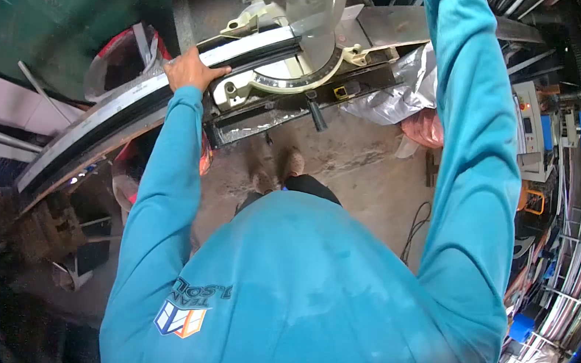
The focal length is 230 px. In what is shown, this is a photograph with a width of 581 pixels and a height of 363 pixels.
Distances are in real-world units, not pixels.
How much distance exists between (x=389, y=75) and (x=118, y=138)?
34.39 inches

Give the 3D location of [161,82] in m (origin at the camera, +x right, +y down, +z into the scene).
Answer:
(-0.295, -0.221, 0.415)

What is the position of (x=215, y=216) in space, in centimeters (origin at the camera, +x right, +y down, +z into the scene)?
(-50.3, 24.2, 145.3)

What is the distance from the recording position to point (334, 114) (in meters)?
1.386

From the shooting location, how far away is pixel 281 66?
0.517 metres

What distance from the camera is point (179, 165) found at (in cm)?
32.9

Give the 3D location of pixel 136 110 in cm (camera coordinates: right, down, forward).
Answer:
(-40.5, -17.9, 46.8)

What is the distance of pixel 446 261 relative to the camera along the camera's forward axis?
18.5cm

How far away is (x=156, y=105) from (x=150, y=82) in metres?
0.074

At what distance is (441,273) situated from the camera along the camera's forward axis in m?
0.189

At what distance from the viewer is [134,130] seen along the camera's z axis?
0.474 meters

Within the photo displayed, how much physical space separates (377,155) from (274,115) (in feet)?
3.267

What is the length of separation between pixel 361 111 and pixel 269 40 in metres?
0.890

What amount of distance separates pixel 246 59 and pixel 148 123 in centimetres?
30.1

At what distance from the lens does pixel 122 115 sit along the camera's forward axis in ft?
1.511

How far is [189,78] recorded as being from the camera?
40.0 cm

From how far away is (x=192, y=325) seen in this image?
165 millimetres

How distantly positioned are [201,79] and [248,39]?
0.484 ft
